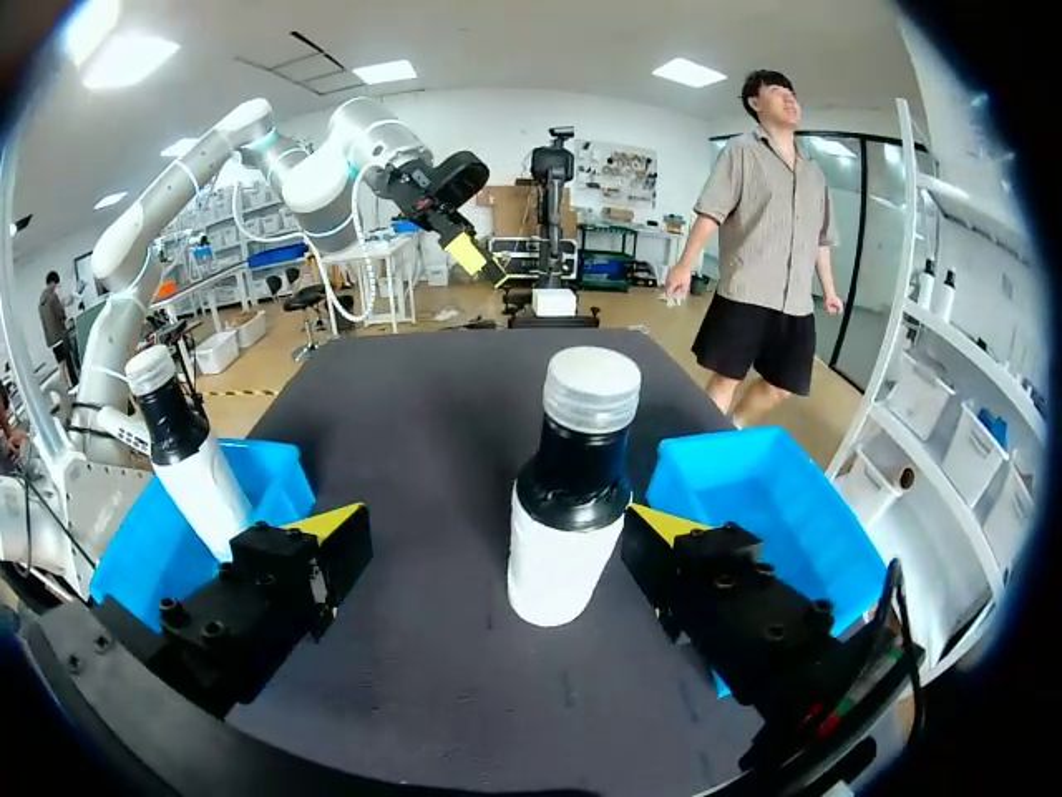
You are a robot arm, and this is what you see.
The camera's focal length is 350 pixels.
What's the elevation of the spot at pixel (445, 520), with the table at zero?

Approximately 0 centimeters

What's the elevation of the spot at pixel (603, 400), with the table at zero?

Approximately 19 centimeters

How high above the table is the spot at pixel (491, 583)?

Approximately 0 centimeters

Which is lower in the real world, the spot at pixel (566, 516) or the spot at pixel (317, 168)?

The spot at pixel (566, 516)

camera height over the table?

Approximately 26 centimeters

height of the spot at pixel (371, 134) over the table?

Approximately 37 centimeters

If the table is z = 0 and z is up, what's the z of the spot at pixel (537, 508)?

Approximately 13 centimeters

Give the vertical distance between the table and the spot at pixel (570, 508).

Approximately 14 centimeters

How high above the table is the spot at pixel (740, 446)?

Approximately 6 centimeters

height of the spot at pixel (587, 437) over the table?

Approximately 18 centimeters

